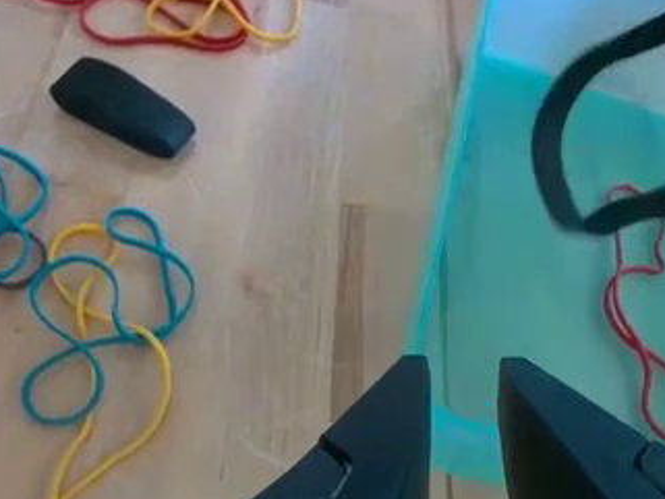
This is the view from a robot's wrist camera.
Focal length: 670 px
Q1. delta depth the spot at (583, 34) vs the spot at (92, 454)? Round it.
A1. approximately 12cm

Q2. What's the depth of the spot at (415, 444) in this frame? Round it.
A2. approximately 7cm

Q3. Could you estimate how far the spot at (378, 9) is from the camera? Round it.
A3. approximately 37cm

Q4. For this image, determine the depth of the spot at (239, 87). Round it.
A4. approximately 32cm

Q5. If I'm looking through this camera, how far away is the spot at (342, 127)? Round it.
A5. approximately 32cm

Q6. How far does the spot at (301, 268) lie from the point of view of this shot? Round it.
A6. approximately 28cm

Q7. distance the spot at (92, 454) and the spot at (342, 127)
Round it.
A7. approximately 18cm

